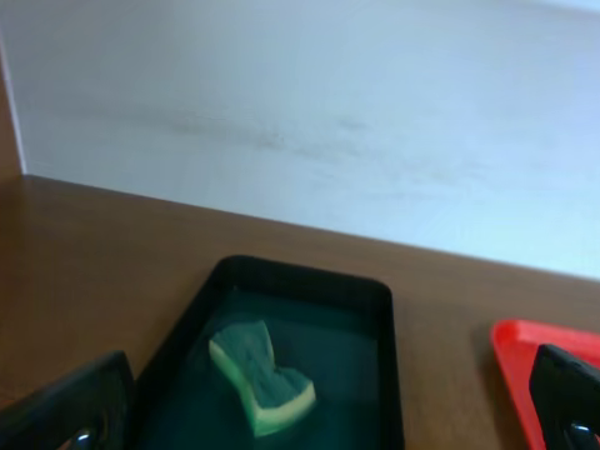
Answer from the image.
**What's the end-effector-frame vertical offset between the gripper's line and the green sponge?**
17.1 cm down

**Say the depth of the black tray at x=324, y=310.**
Approximately 44.9 cm

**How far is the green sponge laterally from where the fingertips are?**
4.5 cm left

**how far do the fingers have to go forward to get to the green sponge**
Approximately 14.9 cm

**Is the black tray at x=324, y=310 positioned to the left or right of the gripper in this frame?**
Left

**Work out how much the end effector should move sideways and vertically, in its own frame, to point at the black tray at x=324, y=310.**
1.2 cm left, 20.9 cm down

